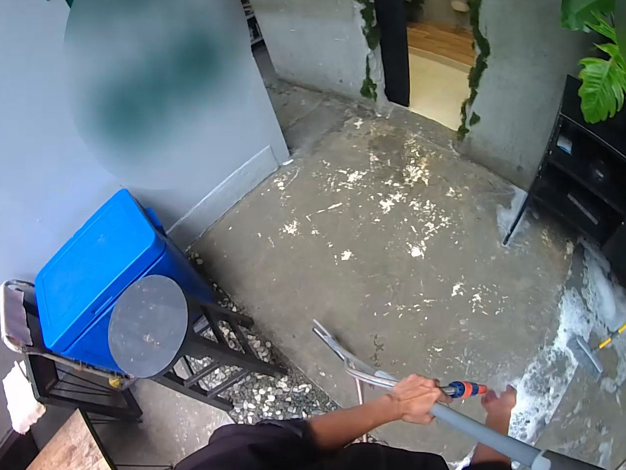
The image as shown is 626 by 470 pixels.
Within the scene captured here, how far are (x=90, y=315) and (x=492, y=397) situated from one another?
1.281 metres

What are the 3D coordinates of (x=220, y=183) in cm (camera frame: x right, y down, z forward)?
(-53.7, -30.5, 171.5)

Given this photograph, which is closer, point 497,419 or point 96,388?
point 497,419

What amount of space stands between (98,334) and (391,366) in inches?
49.65

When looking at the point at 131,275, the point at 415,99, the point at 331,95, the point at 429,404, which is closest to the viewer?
the point at 429,404

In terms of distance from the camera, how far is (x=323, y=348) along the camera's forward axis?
4.341 feet

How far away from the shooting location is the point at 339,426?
34.5 cm

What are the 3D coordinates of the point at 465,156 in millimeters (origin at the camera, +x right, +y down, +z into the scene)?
(1016, -517, 1789)

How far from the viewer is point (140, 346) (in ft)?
2.355

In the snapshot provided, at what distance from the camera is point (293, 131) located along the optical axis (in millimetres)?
2213

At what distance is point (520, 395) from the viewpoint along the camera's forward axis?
1.007 meters

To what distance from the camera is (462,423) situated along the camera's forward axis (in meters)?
0.318

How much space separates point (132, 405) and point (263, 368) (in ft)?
2.855

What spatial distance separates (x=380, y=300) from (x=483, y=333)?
55.2 cm

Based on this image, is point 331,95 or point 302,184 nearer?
point 302,184

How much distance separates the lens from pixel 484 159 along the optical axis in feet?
5.412

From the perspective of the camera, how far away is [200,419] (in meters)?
1.245

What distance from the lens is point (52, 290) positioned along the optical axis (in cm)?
91.0

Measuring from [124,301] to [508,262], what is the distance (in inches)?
68.98

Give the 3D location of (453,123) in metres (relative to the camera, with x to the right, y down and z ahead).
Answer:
(1.086, -0.837, 2.027)

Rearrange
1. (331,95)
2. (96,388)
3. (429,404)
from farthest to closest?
(331,95)
(96,388)
(429,404)

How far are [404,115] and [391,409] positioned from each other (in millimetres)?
2169

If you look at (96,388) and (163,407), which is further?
(96,388)
